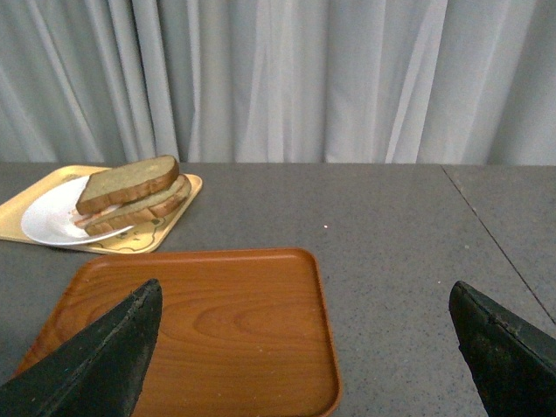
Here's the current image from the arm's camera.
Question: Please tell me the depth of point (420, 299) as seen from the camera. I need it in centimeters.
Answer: 40.7 cm.

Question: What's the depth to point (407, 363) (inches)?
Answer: 13.3 in.

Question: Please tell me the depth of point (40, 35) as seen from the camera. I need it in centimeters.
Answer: 60.0 cm.

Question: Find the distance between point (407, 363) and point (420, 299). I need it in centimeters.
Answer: 9.0 cm.

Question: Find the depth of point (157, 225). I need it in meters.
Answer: 0.536 m.

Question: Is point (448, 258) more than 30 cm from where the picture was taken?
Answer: Yes.

